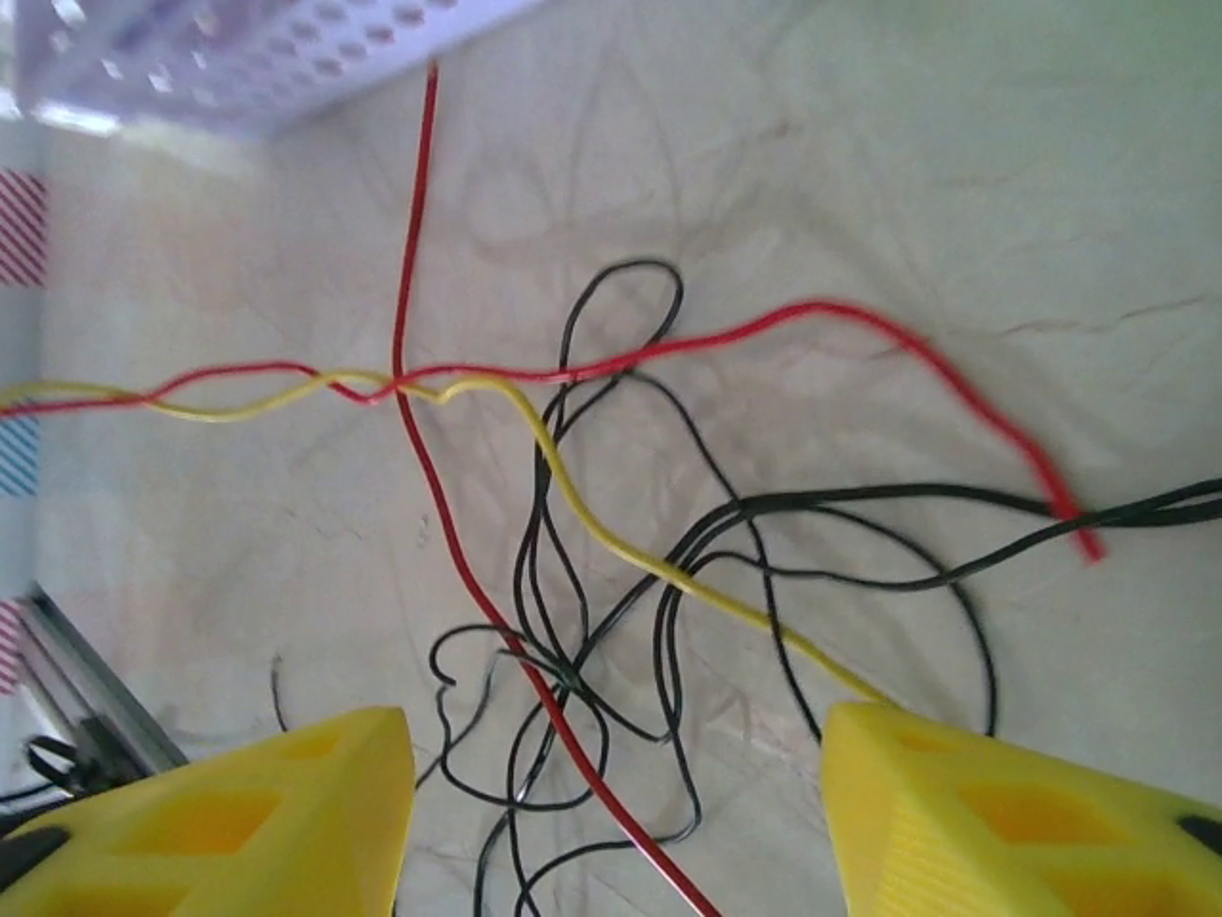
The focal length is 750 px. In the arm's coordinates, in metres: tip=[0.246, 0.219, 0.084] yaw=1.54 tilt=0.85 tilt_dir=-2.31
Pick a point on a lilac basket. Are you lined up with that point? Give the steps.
Lilac basket: pixel (243, 67)
Going straight down, the gripper lands at: (857, 649)
Error right in the image ≈ -0.174 m
Error up in the image ≈ 0.169 m
Image right, in the arm's axes = (cos(yaw), sin(yaw)) = (cos(1.54), sin(1.54)) = (0.031, 1.000)
Image up, in the arm's axes = (-sin(yaw), cos(yaw)) = (-1.000, 0.031)
Move = error right × image right + error up × image up = -0.174 × (0.031, 1.000) + 0.169 × (-1.000, 0.031) = (-0.174, -0.169) m
Goal = tip + move = (0.246, 0.219) + (-0.174, -0.169) = (0.072, 0.050) m
Length of the move = √((-0.174)² + (-0.169)²) = 0.243 m
Lined up (within 0.02 m)? 0.243 ≥ 0.02, so no
